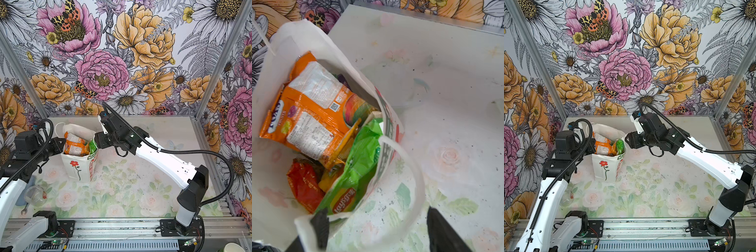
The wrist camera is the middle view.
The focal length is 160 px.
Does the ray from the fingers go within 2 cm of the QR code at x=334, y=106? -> No
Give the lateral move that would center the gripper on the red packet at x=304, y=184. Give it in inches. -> 4 in left
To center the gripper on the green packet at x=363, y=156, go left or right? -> Left
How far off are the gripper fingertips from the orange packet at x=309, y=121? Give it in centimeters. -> 18 cm
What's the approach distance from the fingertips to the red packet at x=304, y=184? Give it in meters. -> 0.12 m
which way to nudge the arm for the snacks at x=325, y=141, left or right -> Left
